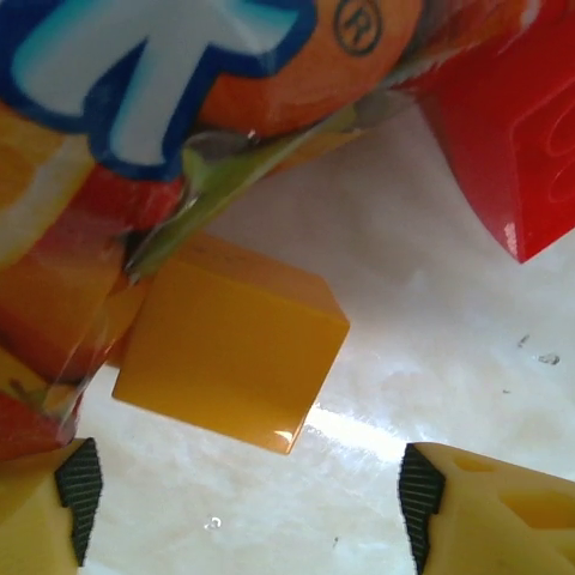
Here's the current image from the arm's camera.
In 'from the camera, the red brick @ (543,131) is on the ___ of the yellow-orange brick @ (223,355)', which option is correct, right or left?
right
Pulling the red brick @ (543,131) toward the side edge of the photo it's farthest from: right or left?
left
